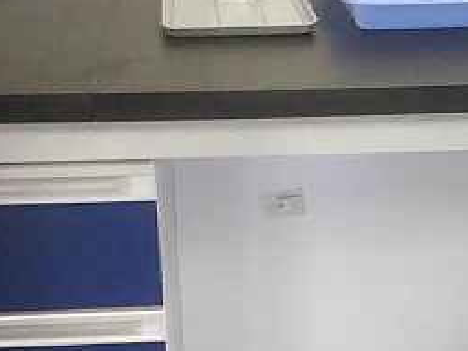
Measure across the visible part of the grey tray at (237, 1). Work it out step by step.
Real size ≈ 14.3 cm
Endpoints: (163, 3), (305, 0)
Apparent size = √((305 - 163)² + (3 - 0)²) = 142 px
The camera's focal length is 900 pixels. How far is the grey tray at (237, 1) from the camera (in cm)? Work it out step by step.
Depth = focal length × real size / apparent size = 900 × 14.3 / 142 = 90.6 cm
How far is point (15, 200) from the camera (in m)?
0.75
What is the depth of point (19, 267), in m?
0.79
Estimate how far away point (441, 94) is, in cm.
70.7
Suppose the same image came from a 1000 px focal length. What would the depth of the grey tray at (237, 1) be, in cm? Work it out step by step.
Depth = focal length × real size / apparent size = 1000 × 14.3 / 142 = 100.7 cm
